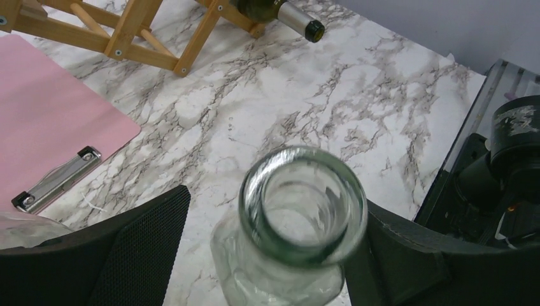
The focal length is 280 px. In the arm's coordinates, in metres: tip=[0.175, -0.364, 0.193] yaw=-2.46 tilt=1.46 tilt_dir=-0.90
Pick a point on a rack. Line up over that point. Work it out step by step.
Rack: at (25, 18)
Where the gripper would land: (250, 265)
Gap right in the image ≈ -0.215 m
Gap up in the image ≈ 0.177 m
Image right, in the arm's axes = (cos(yaw), sin(yaw)) = (cos(-2.46), sin(-2.46)) = (-0.777, -0.630)
Image up, in the arm's axes = (-sin(yaw), cos(yaw)) = (0.630, -0.777)
Move = gap right * image right + gap up * image up = -0.215 * (-0.777, -0.630) + 0.177 * (0.630, -0.777) = (0.279, -0.002) m
Target = tip + move = (0.175, -0.364) + (0.279, -0.002) = (0.454, -0.366) m
Distance to move = sqrt(0.279^2 + (-0.002)^2) = 0.279 m
Lined up already (within 0.02 m)? 0.279 >= 0.02, so no
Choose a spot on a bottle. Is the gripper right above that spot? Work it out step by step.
Bottle: at (259, 14)
Where the gripper would land: (250, 265)
Gap right in the image ≈ -0.001 m
Gap up in the image ≈ 0.343 m
Image right, in the arm's axes = (cos(yaw), sin(yaw)) = (cos(-2.46), sin(-2.46)) = (-0.777, -0.630)
Image up, in the arm's axes = (-sin(yaw), cos(yaw)) = (0.630, -0.777)
Move = gap right * image right + gap up * image up = -0.001 * (-0.777, -0.630) + 0.343 * (0.630, -0.777) = (0.217, -0.266) m
Target = tip + move = (0.175, -0.364) + (0.217, -0.266) = (0.392, -0.630) m
Distance to move = sqrt(0.217^2 + (-0.266)^2) = 0.343 m
Lined up (within 0.02 m)? 0.343 >= 0.02, so no
